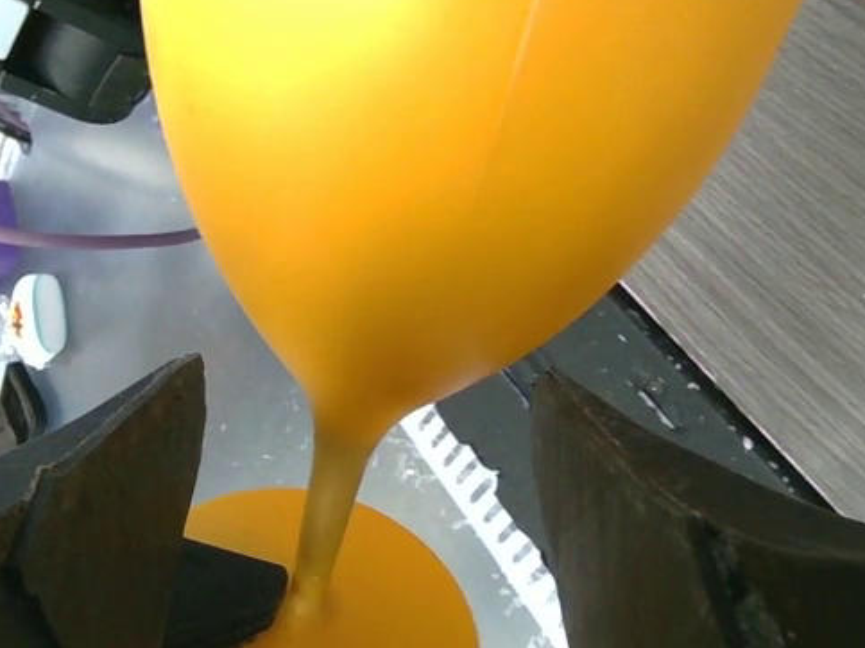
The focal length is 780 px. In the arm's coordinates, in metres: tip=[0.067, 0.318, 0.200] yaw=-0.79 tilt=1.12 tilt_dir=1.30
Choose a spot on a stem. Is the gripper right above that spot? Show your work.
Stem: pixel (330, 502)
Where the gripper would land: (738, 347)
Offset right in the image ≈ 0.003 m
Offset up in the image ≈ -0.021 m
Image right, in the arm's axes = (cos(yaw), sin(yaw)) = (cos(-0.79), sin(-0.79)) = (0.704, -0.710)
Image up, in the arm's axes = (-sin(yaw), cos(yaw)) = (0.710, 0.704)
Move = offset right * image right + offset up * image up = 0.003 * (0.704, -0.710) + (-0.021) * (0.710, 0.704) = (-0.013, -0.017) m
Target = tip + move = (0.067, 0.318) + (-0.013, -0.017) = (0.054, 0.301) m
Distance to move = sqrt((-0.013)^2 + (-0.017)^2) = 0.021 m
Lined up (within 0.02 m)? 0.021 >= 0.02, so no
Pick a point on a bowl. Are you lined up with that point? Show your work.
Bowl: pixel (419, 127)
Where the gripper would land: (738, 347)
Offset right in the image ≈ 0.054 m, ignoring height (the point only appears left of the landing spot because of the viewpoint)
Offset up in the image ≈ 0.032 m
Image right, in the arm's axes = (cos(yaw), sin(yaw)) = (cos(-0.79), sin(-0.79)) = (0.704, -0.710)
Image up, in the arm's axes = (-sin(yaw), cos(yaw)) = (0.710, 0.704)
Move = offset right * image right + offset up * image up = 0.054 * (0.704, -0.710) + 0.032 * (0.710, 0.704) = (0.061, -0.016) m
Target = tip + move = (0.067, 0.318) + (0.061, -0.016) = (0.128, 0.302) m
Distance to move = sqrt(0.061^2 + (-0.016)^2) = 0.063 m
Lined up (within 0.02 m)? 0.063 >= 0.02, so no
